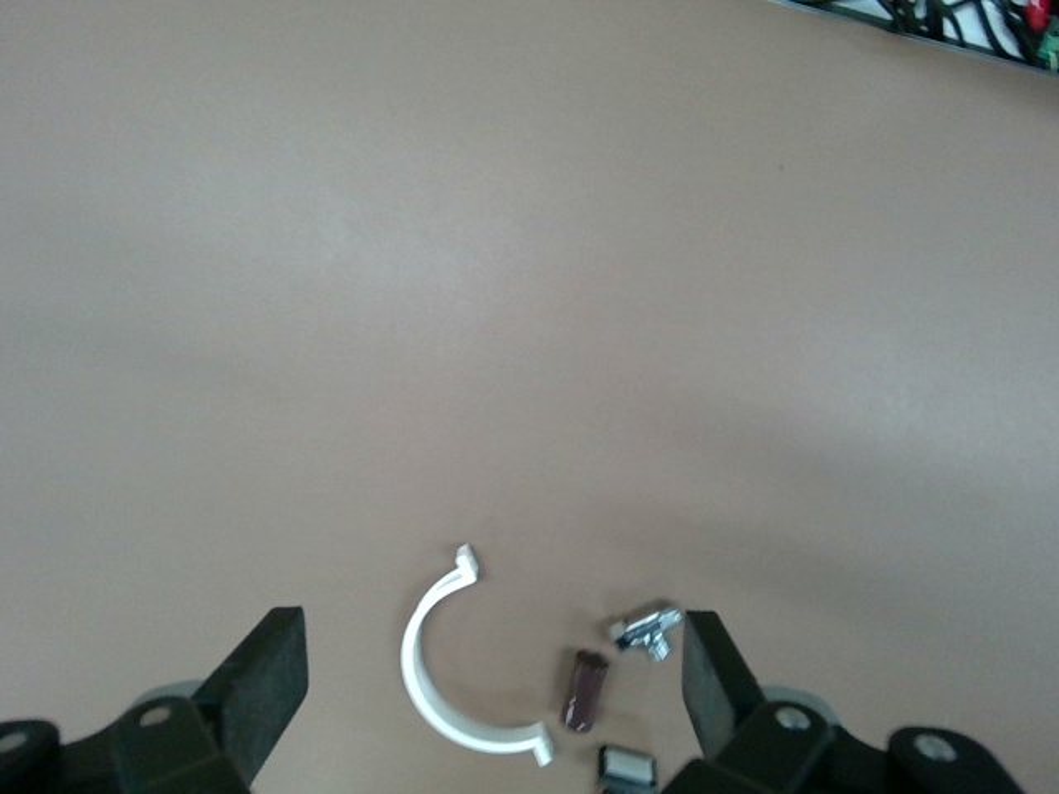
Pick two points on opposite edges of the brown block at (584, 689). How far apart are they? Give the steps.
Real size ≈ 6.8 cm
Edges: (574, 732), (594, 651)
Apparent size = sqrt((594 - 574)^2 + (732 - 651)^2) = 83 px
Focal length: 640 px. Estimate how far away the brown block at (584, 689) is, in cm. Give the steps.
Depth = focal length * real size / apparent size = 640 * 6.8 / 83 = 52.4 cm
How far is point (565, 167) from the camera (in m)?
0.515
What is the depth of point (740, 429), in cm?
52.8
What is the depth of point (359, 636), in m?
0.569
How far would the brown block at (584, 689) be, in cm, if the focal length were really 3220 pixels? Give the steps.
Depth = focal length * real size / apparent size = 3220 * 6.8 / 83 = 263.8 cm
